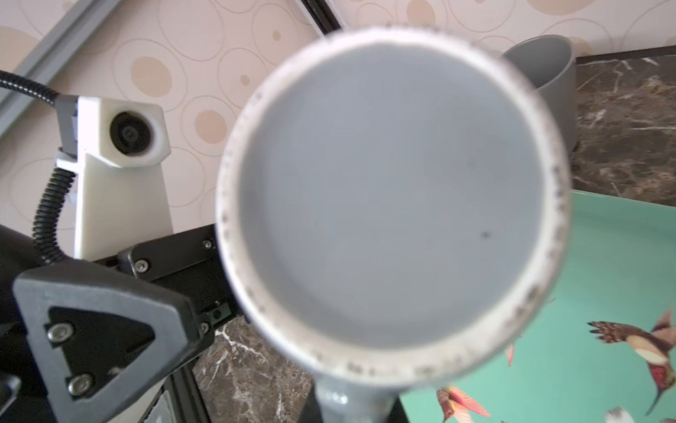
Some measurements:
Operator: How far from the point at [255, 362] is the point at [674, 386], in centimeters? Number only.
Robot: 49.7
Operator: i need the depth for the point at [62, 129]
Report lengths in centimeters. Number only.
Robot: 16.9
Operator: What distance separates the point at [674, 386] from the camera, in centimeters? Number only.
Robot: 19.7
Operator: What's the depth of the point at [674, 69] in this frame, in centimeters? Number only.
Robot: 31.1
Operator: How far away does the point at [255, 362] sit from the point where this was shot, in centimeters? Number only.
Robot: 48.5
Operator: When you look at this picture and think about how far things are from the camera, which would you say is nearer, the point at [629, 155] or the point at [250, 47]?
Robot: point at [629, 155]
